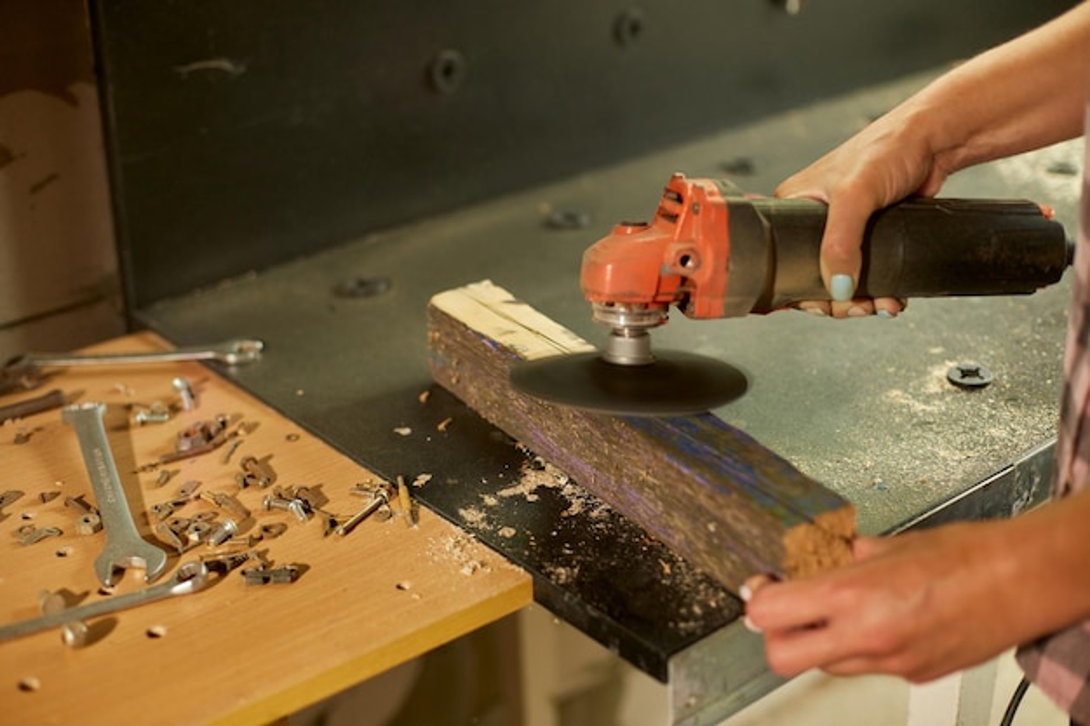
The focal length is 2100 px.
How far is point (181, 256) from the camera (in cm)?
143.8
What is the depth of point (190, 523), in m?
1.14
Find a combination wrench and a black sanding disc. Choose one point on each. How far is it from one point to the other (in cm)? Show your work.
Combination wrench: at (110, 500), depth ≈ 115.1 cm
Black sanding disc: at (632, 383), depth ≈ 111.1 cm
Offset across the image ≈ 29.1 cm
Depth offset = 115.1 - 111.1 = 4.0 cm
Total distance = sqrt(offset across the image^2 + depth offset^2) = sqrt(29.1^2 + 4.0^2) = 29.4 cm
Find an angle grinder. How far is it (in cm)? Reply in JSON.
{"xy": [772, 274], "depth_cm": 109.5}
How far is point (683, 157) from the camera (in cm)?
170.4
